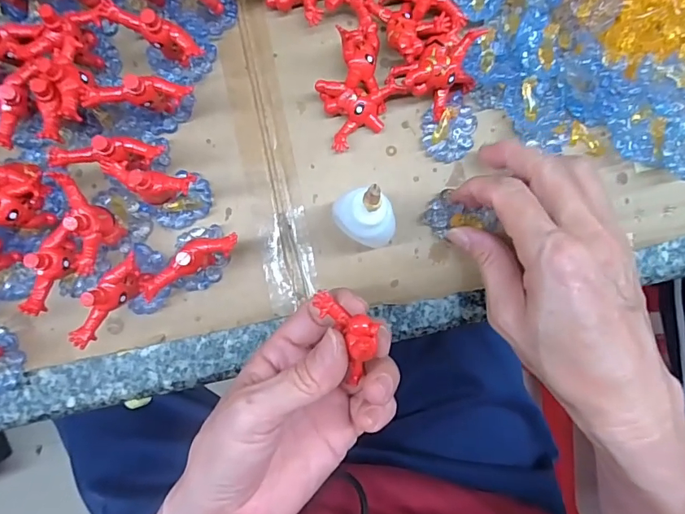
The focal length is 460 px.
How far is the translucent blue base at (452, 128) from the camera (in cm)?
26.4
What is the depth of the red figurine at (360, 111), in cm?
26.2
